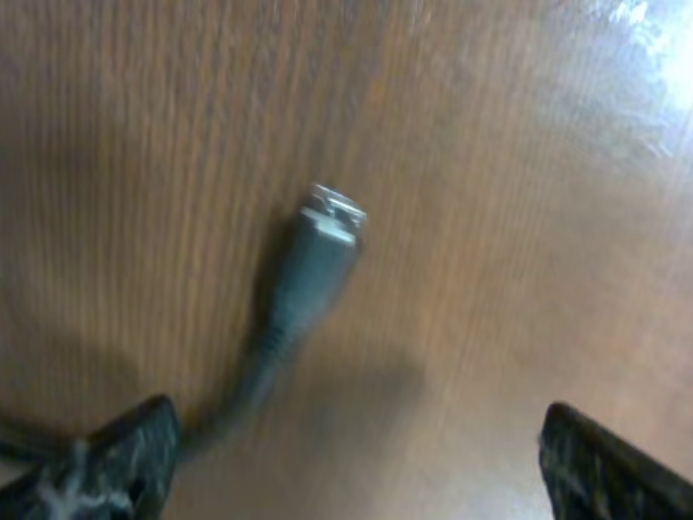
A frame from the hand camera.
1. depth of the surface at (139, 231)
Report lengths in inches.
4.9 inches
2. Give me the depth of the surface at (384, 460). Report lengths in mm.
140 millimetres
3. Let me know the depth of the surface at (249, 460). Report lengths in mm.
144 millimetres
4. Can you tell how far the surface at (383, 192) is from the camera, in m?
0.116 metres
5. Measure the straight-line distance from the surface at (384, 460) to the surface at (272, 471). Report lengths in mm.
35 millimetres
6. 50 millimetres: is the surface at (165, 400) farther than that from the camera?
yes
